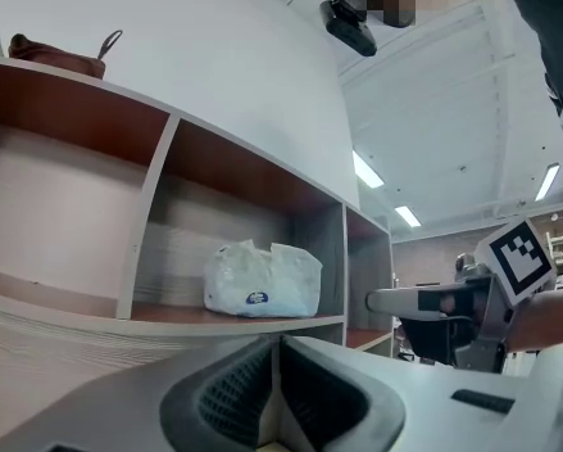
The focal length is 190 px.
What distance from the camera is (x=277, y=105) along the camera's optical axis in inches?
21.24

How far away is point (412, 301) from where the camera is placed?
16.2cm

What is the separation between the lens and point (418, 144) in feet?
7.082

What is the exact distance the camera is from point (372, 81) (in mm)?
1531

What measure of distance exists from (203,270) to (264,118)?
0.416 meters

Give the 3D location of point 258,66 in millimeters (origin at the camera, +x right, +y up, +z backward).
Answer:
(-70, 517, -532)

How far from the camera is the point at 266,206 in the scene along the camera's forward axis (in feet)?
1.320

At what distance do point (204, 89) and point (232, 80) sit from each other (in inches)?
4.24

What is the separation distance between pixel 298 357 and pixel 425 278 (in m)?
5.783

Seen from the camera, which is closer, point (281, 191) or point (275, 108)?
point (281, 191)

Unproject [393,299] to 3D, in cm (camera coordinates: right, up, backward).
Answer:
(11.6, -7.4, -17.6)

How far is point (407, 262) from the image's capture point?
4736 millimetres

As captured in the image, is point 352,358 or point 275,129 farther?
point 275,129

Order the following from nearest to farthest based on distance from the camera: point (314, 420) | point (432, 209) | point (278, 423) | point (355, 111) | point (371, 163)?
point (314, 420) → point (278, 423) → point (355, 111) → point (371, 163) → point (432, 209)

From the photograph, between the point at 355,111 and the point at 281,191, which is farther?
the point at 355,111

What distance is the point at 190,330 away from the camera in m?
0.147

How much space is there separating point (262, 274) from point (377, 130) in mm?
2507

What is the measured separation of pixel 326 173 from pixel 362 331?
0.491m

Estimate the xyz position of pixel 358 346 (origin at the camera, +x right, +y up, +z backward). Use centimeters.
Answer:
(15.3, -23.2, -32.4)

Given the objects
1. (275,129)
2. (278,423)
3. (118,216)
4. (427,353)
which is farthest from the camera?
(275,129)

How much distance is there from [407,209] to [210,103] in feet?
14.265

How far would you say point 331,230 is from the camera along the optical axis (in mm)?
371

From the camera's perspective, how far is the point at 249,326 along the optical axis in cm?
18.5
